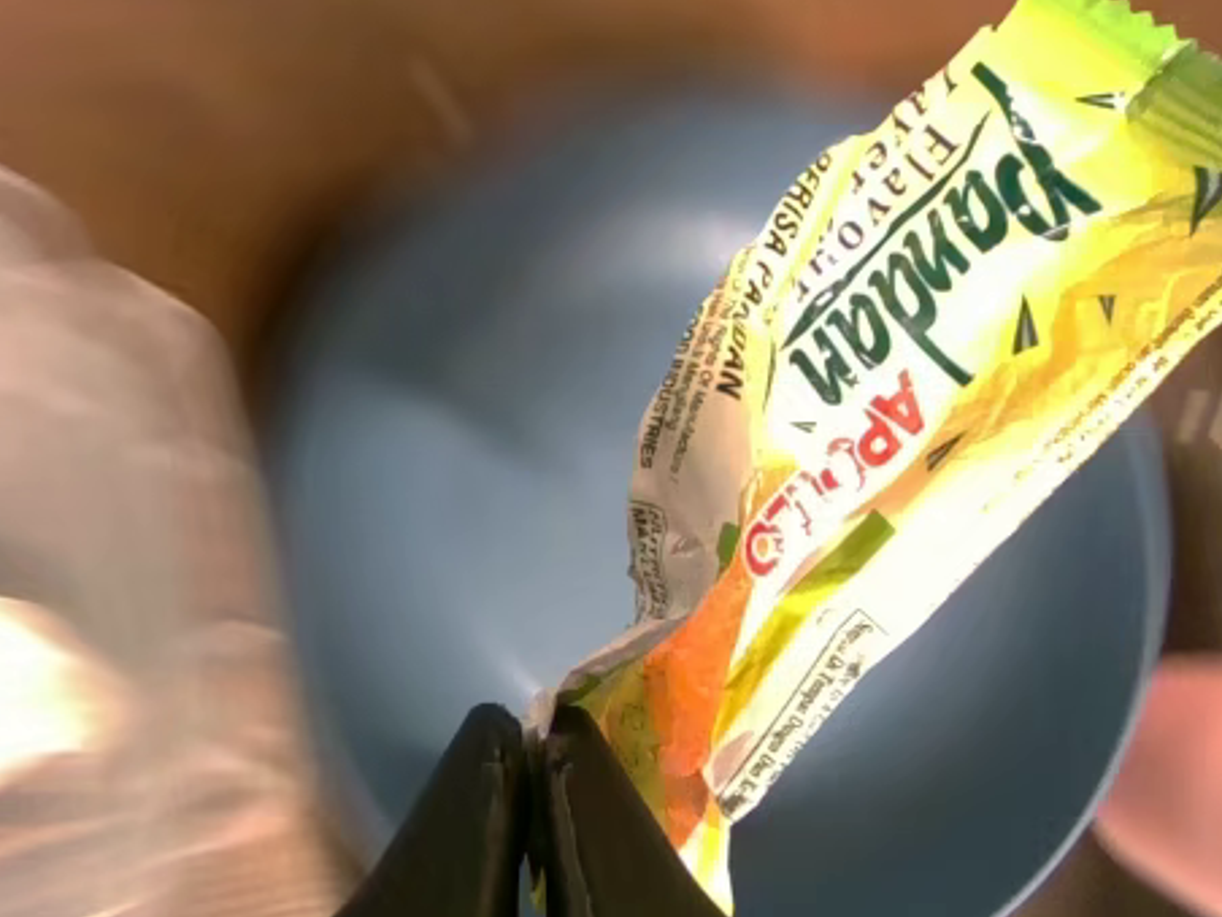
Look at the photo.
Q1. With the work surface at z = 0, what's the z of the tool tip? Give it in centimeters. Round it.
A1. 14 cm.

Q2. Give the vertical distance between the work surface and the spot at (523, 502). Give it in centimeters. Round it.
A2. 0 cm.

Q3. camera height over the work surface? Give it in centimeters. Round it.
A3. 23 cm.

